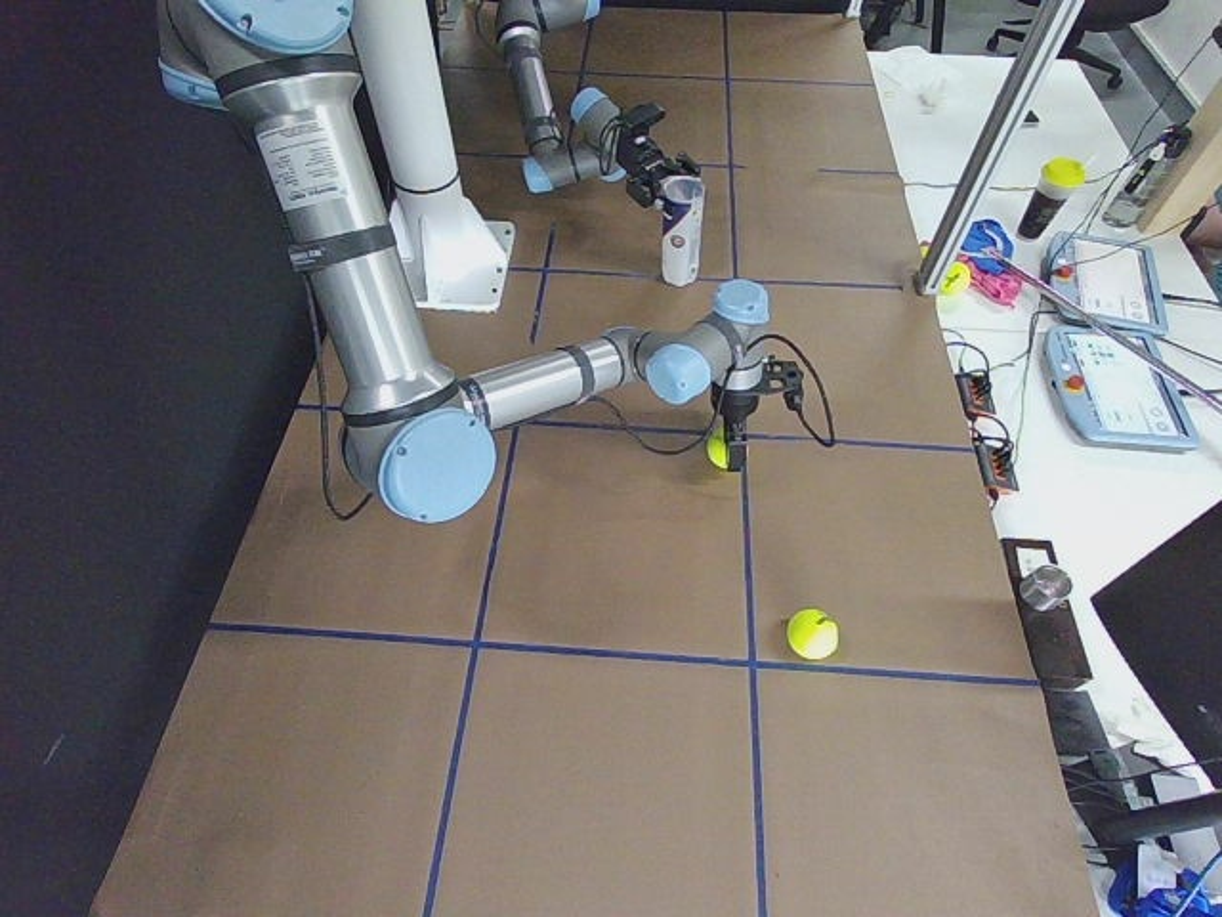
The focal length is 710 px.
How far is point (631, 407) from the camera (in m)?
1.27
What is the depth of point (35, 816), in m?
0.86
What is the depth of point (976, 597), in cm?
106.6
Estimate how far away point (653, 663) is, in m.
1.01
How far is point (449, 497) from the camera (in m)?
0.69
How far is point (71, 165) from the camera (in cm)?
80.0
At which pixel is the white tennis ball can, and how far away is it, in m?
(682, 193), 1.332 m
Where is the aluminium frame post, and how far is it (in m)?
(1045, 52), 1.033 m
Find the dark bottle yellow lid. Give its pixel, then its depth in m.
(1058, 174), 1.561 m
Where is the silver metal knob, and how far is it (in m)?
(1043, 589), 1.080 m
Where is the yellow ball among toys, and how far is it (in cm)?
(957, 279), 154.4 cm
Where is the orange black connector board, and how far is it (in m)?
(993, 447), 1.302 m
